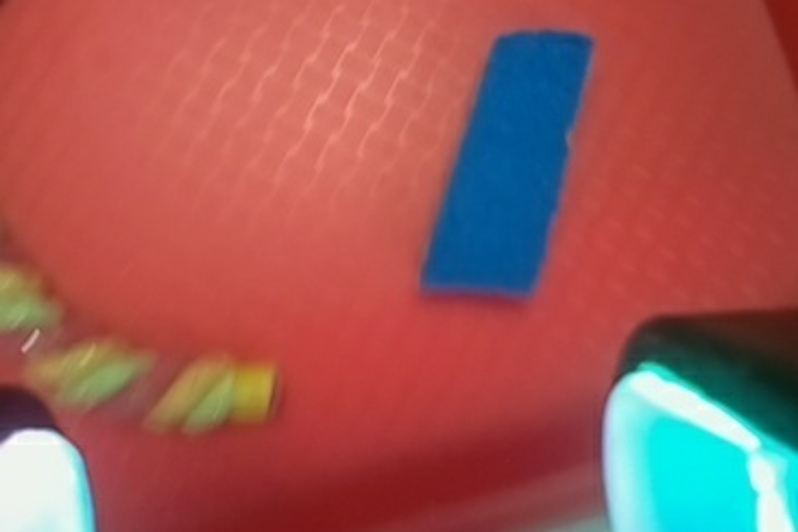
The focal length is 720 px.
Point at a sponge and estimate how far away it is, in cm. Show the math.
Position in the image: (511, 162)
Edges: (475, 294), (554, 31)
Span in the image = √((554 - 475)² + (294 - 31)²) = 275 px
Actual span ≈ 7.0 cm
Distance = focal length · actual span / span in the image = 720 · 7.0 / 275 = 18.3 cm
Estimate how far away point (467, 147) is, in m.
0.182
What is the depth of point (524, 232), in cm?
17.9
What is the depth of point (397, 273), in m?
0.193
